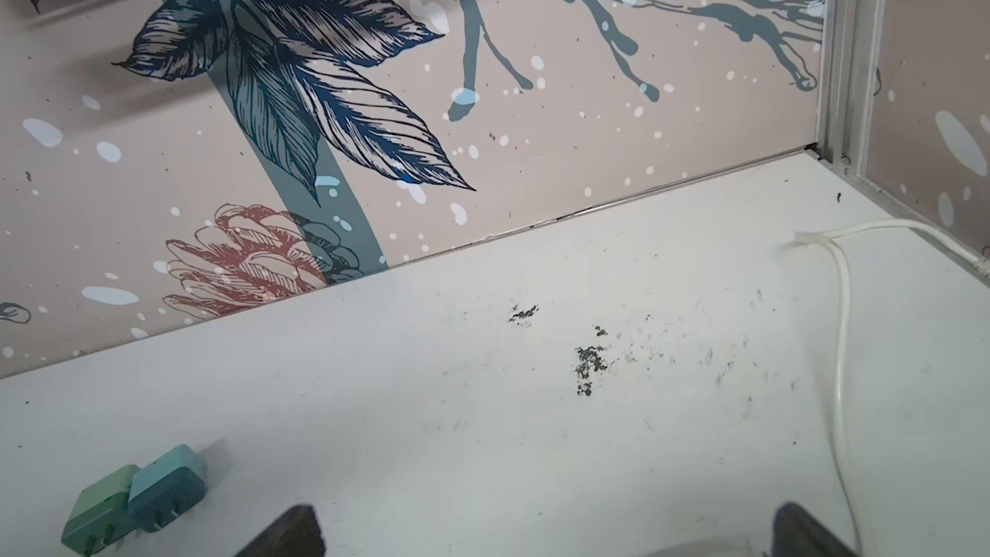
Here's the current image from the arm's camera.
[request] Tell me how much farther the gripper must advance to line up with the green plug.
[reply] 0.162 m.
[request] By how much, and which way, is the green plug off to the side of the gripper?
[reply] 0.324 m to the left.
